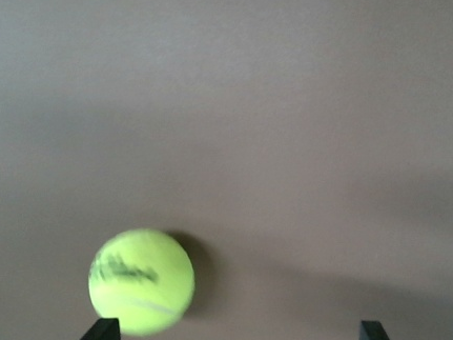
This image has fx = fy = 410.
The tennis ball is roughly 6.3 cm across.
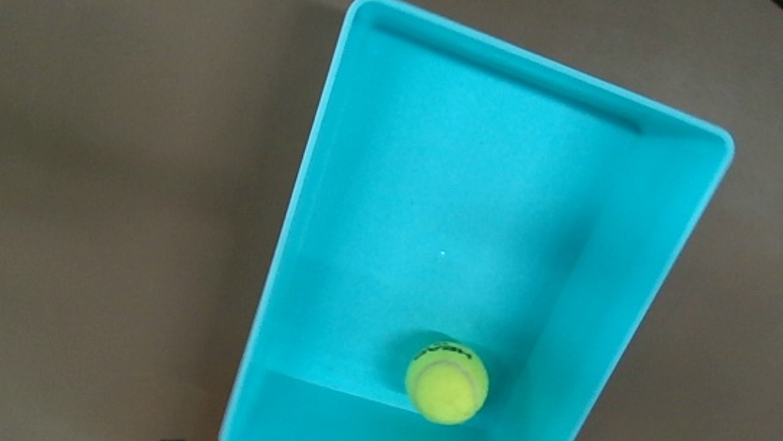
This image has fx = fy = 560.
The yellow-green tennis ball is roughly 6.3 cm across.
